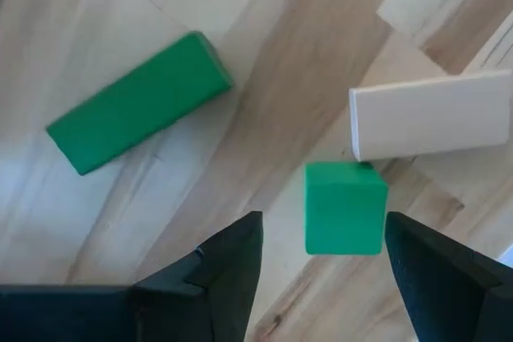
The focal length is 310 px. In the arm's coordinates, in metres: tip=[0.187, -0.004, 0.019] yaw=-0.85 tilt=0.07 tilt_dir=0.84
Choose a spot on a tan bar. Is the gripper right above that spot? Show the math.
Tan bar: at (430, 113)
Where the gripper would land: (329, 219)
Error right in the image: about 0.041 m
Error up in the image: about 0.038 m
Image right, in the arm's axes = (cos(yaw), sin(yaw)) = (cos(-0.85), sin(-0.85)) = (0.660, -0.751)
Image up, in the arm's axes = (-sin(yaw), cos(yaw)) = (0.751, 0.660)
Move = error right * image right + error up * image up = 0.041 * (0.660, -0.751) + 0.038 * (0.751, 0.660) = (0.056, -0.006) m
New position = tip + move = (0.187, -0.004) + (0.056, -0.006) = (0.243, -0.010) m
Distance to move = sqrt(0.056^2 + (-0.006)^2) = 0.056 m
Lined up (within 0.02 m)? 0.056 >= 0.02, so no
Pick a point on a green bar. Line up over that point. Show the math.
Green bar: at (139, 101)
Where the gripper would land: (329, 219)
Error right in the image: about -0.074 m
Error up in the image: about 0.044 m
Image right, in the arm's axes = (cos(yaw), sin(yaw)) = (cos(-0.85), sin(-0.85)) = (0.660, -0.751)
Image up, in the arm's axes = (-sin(yaw), cos(yaw)) = (0.751, 0.660)
Move = error right * image right + error up * image up = -0.074 * (0.660, -0.751) + 0.044 * (0.751, 0.660) = (-0.016, 0.085) m
New position = tip + move = (0.187, -0.004) + (-0.016, 0.085) = (0.171, 0.081) m
Distance to move = sqrt((-0.016)^2 + 0.085^2) = 0.086 m
Already lined up (within 0.02 m)? 0.086 >= 0.02, so no
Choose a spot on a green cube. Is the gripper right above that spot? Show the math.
Green cube: at (345, 206)
Where the gripper would land: (329, 219)
Error right in the image: about 0.006 m
Error up in the image: about 0.005 m
Image right, in the arm's axes = (cos(yaw), sin(yaw)) = (cos(-0.85), sin(-0.85)) = (0.660, -0.751)
Image up, in the arm's axes = (-sin(yaw), cos(yaw)) = (0.751, 0.660)
Move = error right * image right + error up * image up = 0.006 * (0.660, -0.751) + 0.005 * (0.751, 0.660) = (0.008, -0.001) m
New position = tip + move = (0.187, -0.004) + (0.008, -0.001) = (0.195, -0.005) m
Distance to move = sqrt(0.008^2 + (-0.001)^2) = 0.008 m
Lined up (within 0.02 m)? 0.008 < 0.02, so yes
